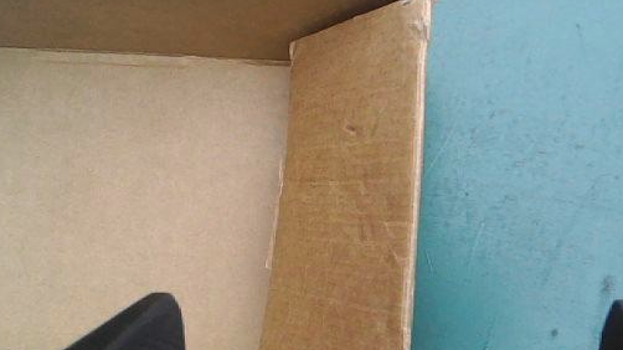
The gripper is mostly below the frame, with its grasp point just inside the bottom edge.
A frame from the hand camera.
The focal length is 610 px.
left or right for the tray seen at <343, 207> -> left
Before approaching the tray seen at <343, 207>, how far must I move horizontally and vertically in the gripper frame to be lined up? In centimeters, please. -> left: 2.1, down: 3.6
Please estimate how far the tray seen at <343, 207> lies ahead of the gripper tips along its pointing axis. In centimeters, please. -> 14.7
